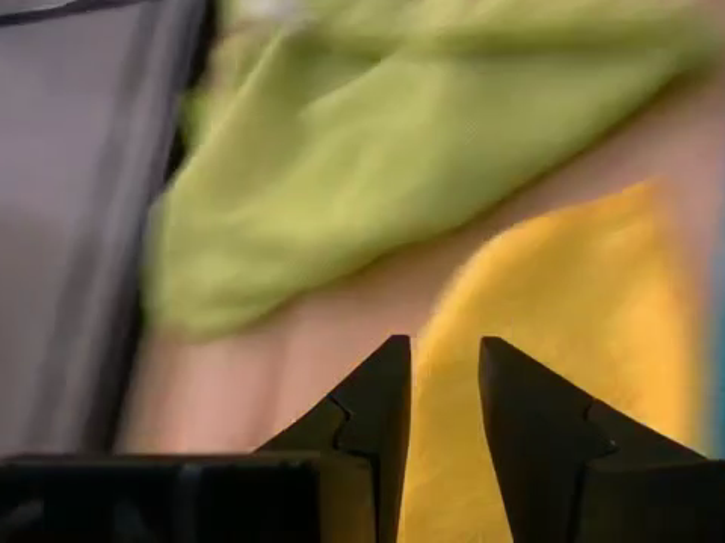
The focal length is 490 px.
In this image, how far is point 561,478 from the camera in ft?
0.197

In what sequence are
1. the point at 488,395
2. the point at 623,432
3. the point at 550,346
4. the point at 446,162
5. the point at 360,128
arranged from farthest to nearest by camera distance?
the point at 360,128 → the point at 446,162 → the point at 550,346 → the point at 488,395 → the point at 623,432

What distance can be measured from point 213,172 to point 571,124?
0.562 ft

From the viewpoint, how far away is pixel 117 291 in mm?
303

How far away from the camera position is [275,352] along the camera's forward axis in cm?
25.2

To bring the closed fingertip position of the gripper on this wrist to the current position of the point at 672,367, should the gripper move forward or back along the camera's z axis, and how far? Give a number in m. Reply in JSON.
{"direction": "forward", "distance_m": 0.051}

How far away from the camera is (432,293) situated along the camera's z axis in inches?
8.75

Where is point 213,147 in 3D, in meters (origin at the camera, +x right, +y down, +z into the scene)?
(-0.074, -0.063, 0.254)

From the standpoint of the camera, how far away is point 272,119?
0.846 feet

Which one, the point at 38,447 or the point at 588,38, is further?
the point at 38,447

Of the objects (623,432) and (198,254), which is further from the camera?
(198,254)

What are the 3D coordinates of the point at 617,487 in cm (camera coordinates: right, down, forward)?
(2.6, 2.2, 4.7)

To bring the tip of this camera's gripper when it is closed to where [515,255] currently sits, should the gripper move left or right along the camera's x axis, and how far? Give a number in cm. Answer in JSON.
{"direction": "right", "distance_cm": 3.8}

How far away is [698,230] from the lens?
188mm

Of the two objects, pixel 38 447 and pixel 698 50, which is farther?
pixel 38 447

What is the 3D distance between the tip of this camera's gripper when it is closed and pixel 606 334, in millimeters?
91

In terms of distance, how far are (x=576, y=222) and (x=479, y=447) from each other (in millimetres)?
92

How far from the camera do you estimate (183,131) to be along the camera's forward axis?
0.304 metres

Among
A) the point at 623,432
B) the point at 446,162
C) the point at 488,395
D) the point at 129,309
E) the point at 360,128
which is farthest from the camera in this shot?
the point at 129,309

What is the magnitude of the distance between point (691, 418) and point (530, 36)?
16.2cm

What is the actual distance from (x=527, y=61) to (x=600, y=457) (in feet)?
0.636

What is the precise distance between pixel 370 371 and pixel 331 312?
0.160 metres

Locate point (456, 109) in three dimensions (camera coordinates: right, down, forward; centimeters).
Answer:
(4.1, -7.1, 21.0)

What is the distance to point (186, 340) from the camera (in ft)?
0.910

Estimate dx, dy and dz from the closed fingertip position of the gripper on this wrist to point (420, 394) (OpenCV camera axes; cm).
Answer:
(0.1, 2.6, 7.2)

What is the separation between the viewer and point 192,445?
0.853ft

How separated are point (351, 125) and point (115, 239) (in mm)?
171
